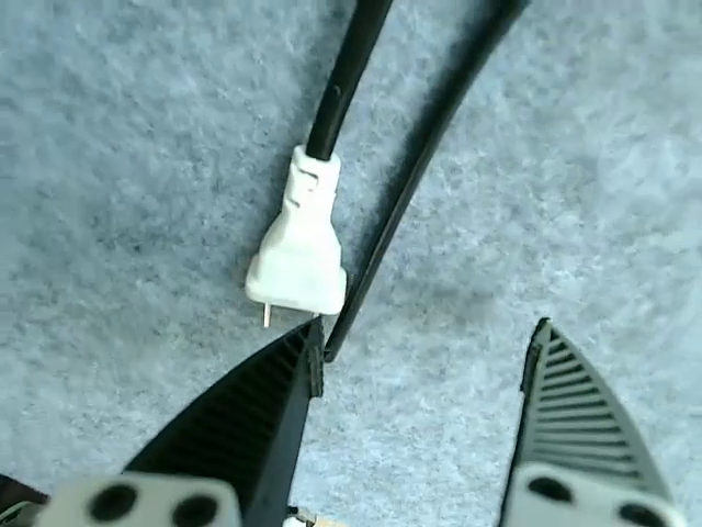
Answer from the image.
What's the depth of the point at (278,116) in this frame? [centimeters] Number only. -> 10.0
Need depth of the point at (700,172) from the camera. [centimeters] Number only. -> 10.4
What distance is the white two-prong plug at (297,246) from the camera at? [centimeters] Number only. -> 11.6
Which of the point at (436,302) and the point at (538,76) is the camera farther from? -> point at (436,302)
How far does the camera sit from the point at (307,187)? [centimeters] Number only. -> 10.6
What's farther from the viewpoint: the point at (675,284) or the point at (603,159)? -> point at (675,284)
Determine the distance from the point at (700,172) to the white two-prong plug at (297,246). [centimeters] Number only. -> 8.8
